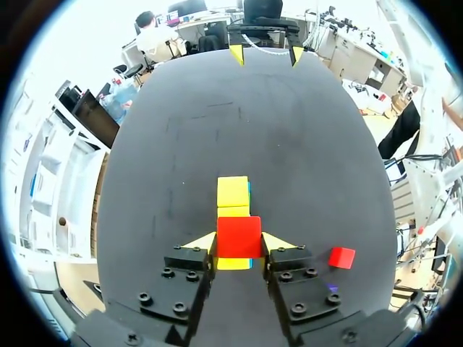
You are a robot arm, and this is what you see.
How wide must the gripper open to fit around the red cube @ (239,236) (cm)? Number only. 3
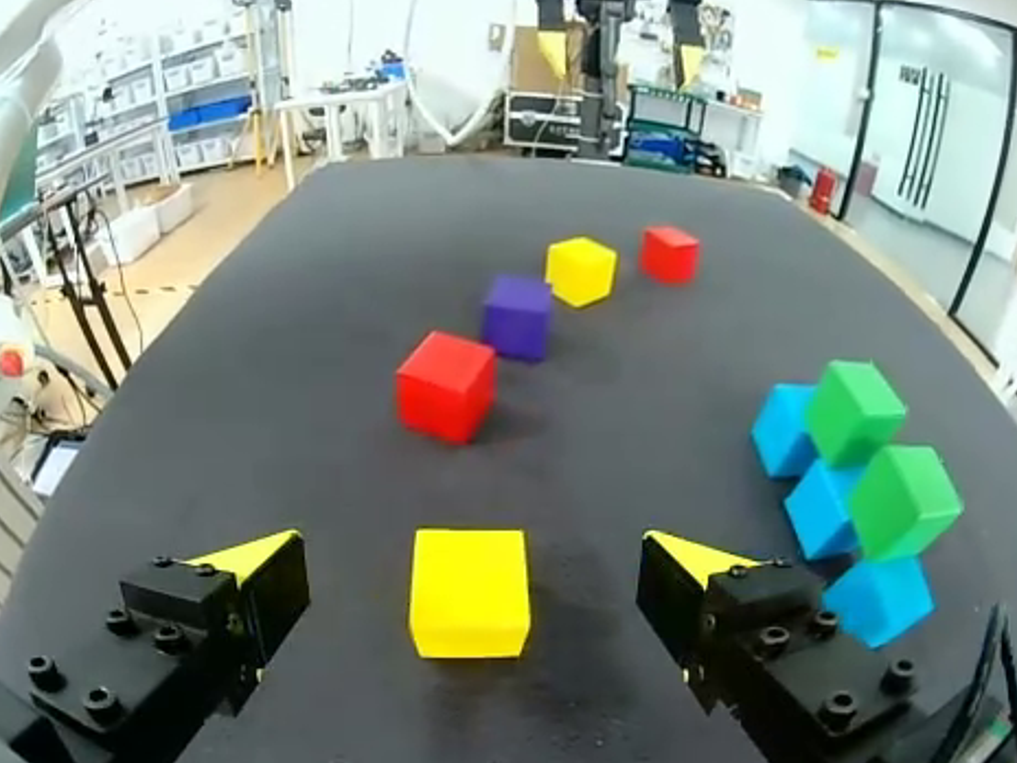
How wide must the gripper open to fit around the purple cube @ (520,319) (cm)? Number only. 3
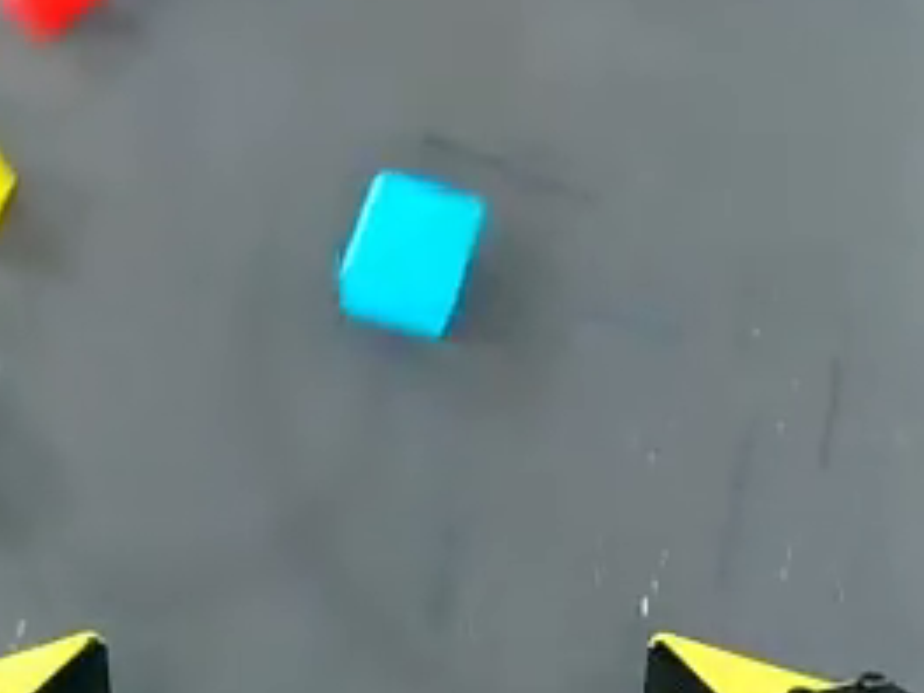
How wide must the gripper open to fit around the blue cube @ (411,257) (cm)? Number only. 3
